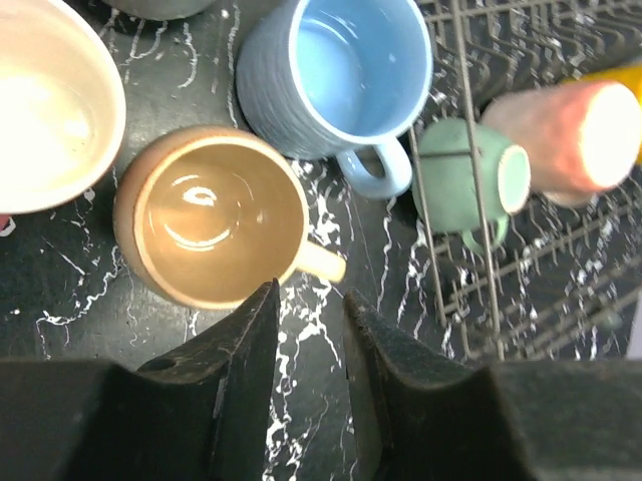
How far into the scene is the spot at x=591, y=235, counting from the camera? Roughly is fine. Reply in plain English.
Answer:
Along the camera's viewing axis, the spot at x=591, y=235 is 46 cm out.
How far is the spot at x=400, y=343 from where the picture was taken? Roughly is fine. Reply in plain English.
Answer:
The camera sees the spot at x=400, y=343 at a depth of 9 cm.
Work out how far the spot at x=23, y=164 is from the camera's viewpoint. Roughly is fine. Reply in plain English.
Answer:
Relative to the camera, the spot at x=23, y=164 sits at a depth of 22 cm.
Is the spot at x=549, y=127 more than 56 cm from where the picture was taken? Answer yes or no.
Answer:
no
